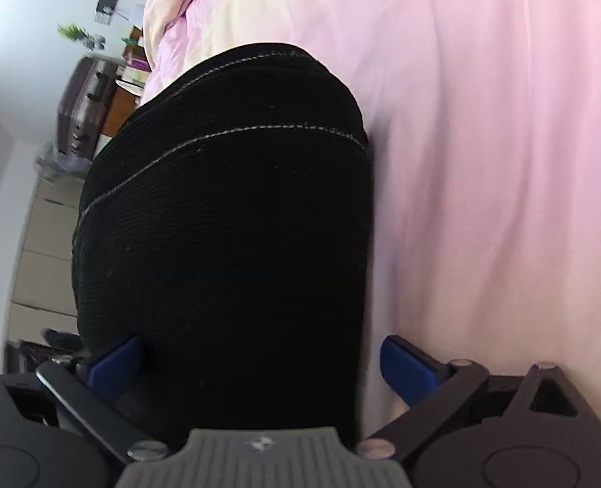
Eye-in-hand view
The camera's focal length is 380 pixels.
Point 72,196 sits 253.2cm from the camera.
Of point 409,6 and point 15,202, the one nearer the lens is point 409,6.
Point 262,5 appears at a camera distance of 31.9cm.
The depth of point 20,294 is 234.2cm.
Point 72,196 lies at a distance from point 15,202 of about 51.3cm.
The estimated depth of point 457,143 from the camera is 12.0cm.
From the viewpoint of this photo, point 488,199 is 10.8cm away.
